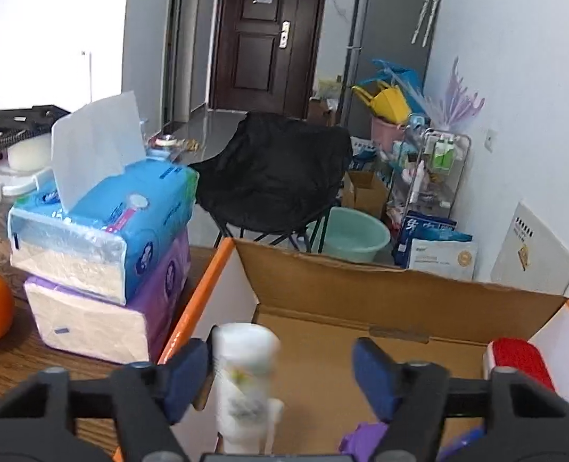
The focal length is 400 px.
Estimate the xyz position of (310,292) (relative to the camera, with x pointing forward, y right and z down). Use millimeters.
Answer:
(336, 22, 52)

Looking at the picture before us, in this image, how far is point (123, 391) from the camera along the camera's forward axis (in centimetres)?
8.1

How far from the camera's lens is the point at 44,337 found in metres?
0.263

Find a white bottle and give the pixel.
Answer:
(243, 387)

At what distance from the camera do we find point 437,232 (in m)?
1.648

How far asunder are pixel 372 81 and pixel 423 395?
255.3 cm

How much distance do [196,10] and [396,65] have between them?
2.164 m

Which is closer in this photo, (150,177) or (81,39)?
(150,177)

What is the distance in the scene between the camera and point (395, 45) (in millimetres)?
2487

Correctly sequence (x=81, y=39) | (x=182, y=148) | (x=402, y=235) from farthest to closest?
1. (x=182, y=148)
2. (x=81, y=39)
3. (x=402, y=235)

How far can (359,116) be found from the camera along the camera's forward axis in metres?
2.713

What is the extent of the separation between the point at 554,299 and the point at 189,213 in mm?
347

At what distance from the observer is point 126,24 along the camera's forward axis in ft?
6.981

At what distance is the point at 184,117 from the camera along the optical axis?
142.26 inches

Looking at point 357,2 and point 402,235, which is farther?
point 357,2

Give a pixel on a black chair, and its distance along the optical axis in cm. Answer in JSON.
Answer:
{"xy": [277, 176], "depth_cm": 152.9}

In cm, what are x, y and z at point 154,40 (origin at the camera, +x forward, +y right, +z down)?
(265.2, -97.1, -145.0)

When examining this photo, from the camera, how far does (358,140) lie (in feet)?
8.954

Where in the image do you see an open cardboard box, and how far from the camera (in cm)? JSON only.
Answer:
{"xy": [405, 287], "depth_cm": 32.2}

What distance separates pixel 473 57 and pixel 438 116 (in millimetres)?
466
